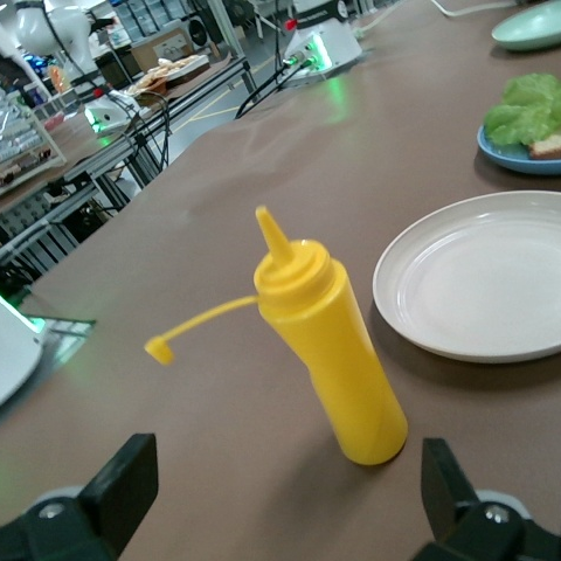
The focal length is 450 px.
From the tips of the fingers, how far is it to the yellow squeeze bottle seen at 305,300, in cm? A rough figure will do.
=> About 7 centimeters from the yellow squeeze bottle seen at 305,300.
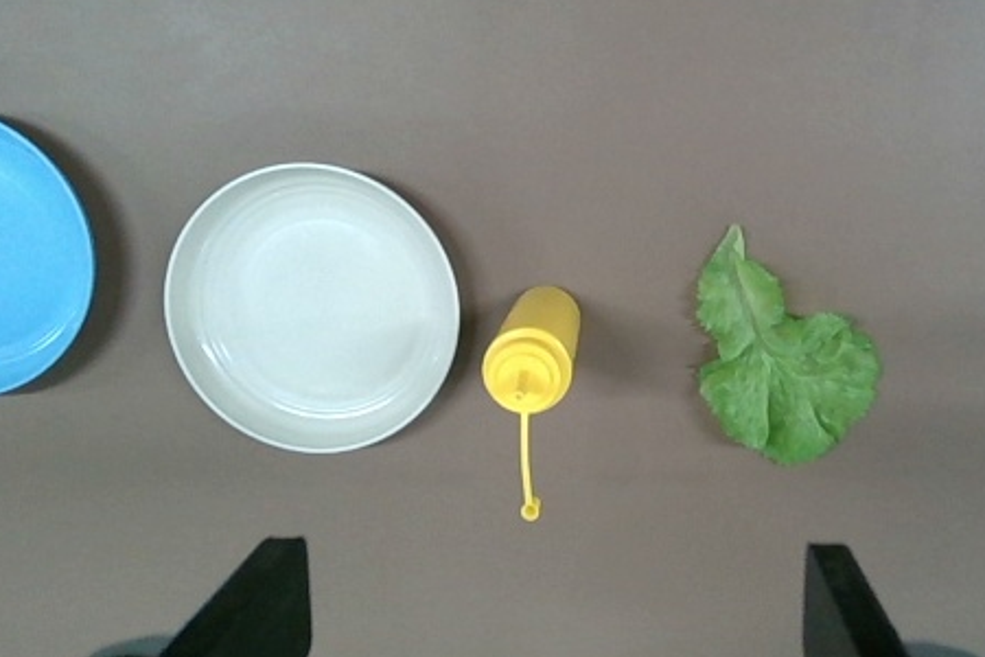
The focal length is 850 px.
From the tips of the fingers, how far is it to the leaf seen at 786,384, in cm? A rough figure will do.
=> About 44 centimeters from the leaf seen at 786,384.
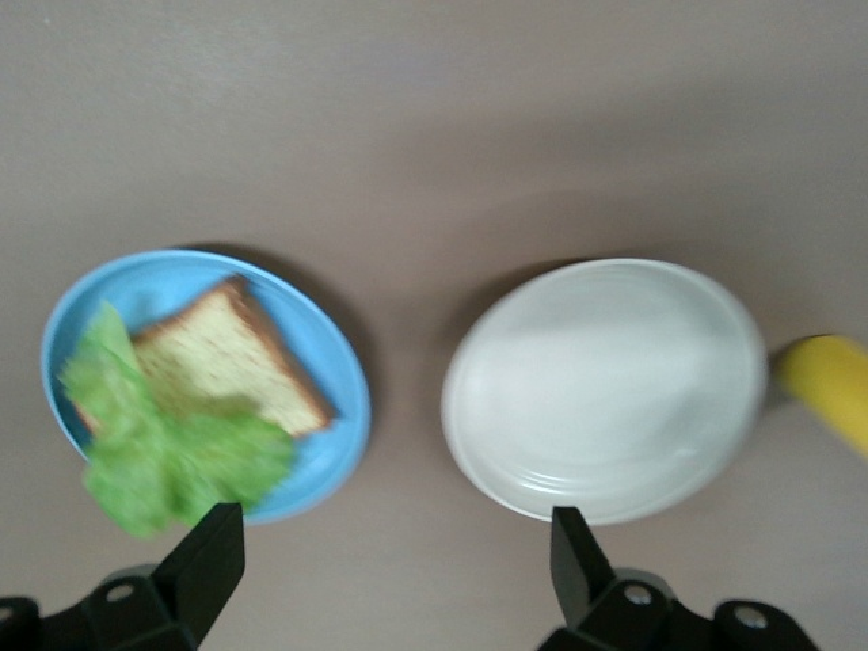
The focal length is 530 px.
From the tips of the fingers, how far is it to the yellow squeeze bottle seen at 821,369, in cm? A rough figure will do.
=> About 30 centimeters from the yellow squeeze bottle seen at 821,369.
